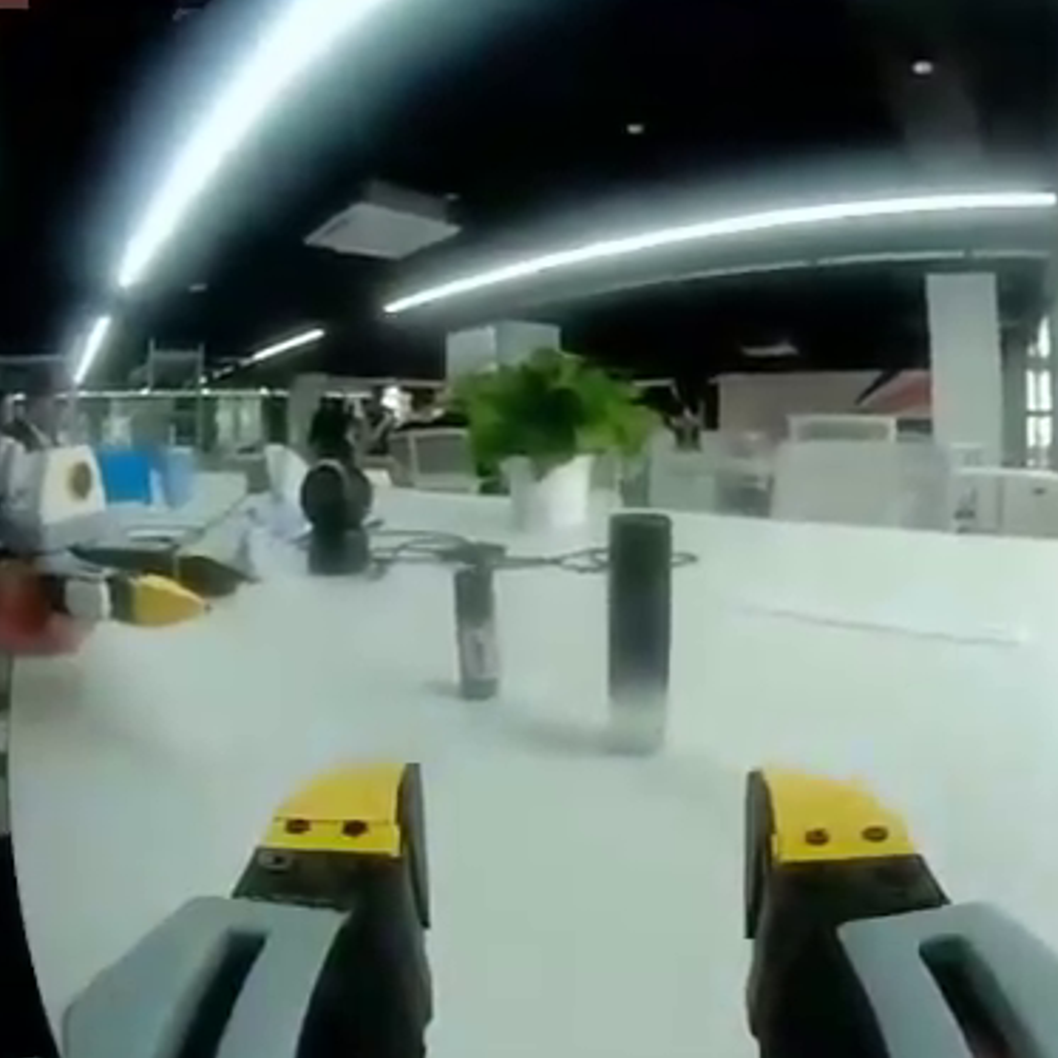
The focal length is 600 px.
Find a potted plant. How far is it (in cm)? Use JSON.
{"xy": [543, 412], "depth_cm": 95.9}
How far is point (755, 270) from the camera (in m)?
4.72
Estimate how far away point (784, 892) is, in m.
0.07
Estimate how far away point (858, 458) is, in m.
1.36
